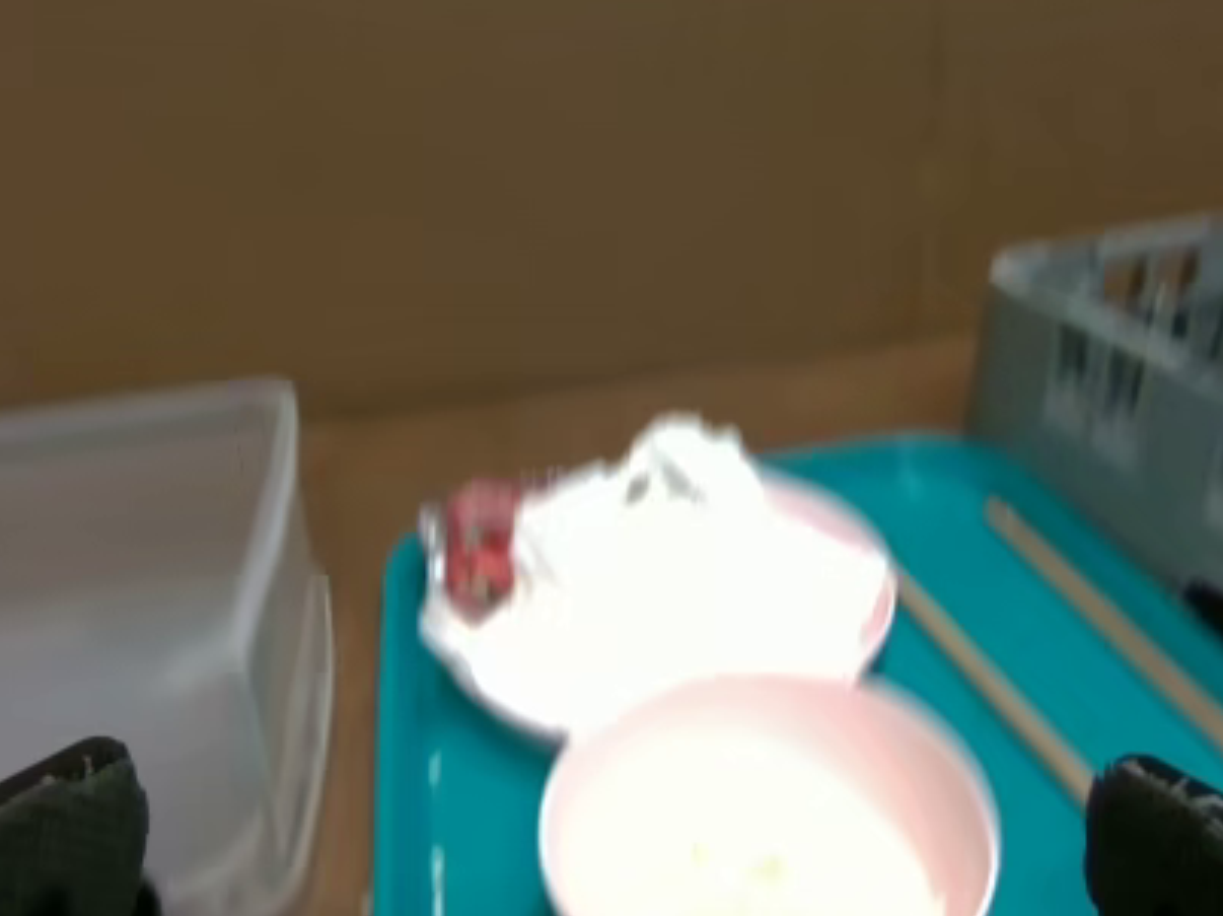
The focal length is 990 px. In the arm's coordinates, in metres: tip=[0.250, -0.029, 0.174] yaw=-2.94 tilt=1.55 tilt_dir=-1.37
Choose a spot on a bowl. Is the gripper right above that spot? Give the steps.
Bowl: at (749, 759)
Spot straight below the gripper: below the picture
Offset right in the picture ≈ 0.032 m
Offset up in the picture ≈ 0.160 m
Picture right, in the arm's axes = (cos(yaw), sin(yaw)) = (cos(-2.94), sin(-2.94)) = (-0.980, -0.200)
Picture up, in the arm's axes = (-sin(yaw), cos(yaw)) = (0.200, -0.980)
Move = offset right × picture right + offset up × picture up = 0.032 × (-0.980, -0.200) + 0.160 × (0.200, -0.980) = (0.001, -0.163) m
Goal = tip + move = (0.250, -0.029) + (0.001, -0.163) = (0.251, -0.192) m
Length of the move = √(0.001² + (-0.163)²) = 0.163 m
Lined up (within 0.02 m)? 0.163 ≥ 0.02, so no
